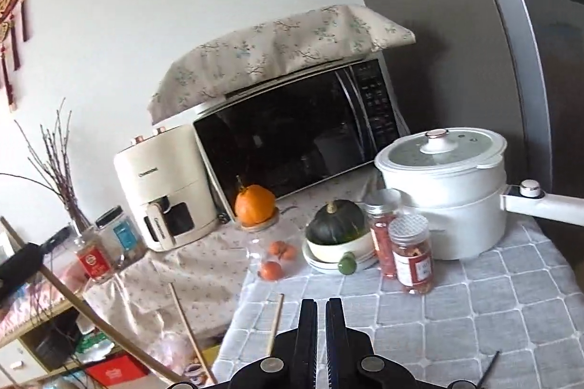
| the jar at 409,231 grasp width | 5.6 cm |
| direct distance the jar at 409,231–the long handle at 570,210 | 25.9 cm |
